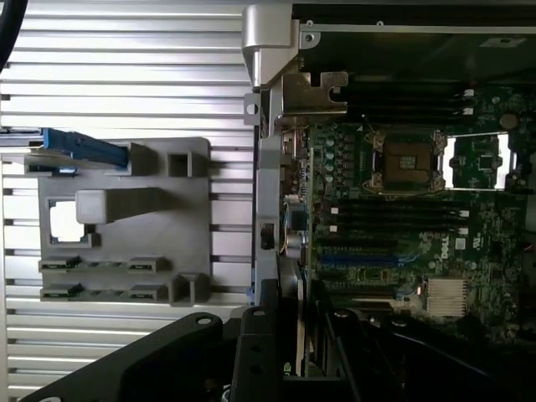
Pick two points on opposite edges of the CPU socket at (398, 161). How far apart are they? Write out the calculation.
Physical size ~ 7.6 cm
Edge pixels: (373, 160), (439, 163)
Size in the image = sqrt((439 - 373)**2 + (163 - 160)**2) = 66 px
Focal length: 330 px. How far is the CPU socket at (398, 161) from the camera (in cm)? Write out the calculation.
Distance = focal length * physical size / size in the image = 330 * 7.6 / 66 = 38.0 cm
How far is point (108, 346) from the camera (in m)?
0.430
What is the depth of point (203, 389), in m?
0.100
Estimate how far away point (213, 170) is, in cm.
41.5
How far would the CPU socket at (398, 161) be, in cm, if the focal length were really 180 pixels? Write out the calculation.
Distance = focal length * physical size / size in the image = 180 * 7.6 / 66 = 20.7 cm
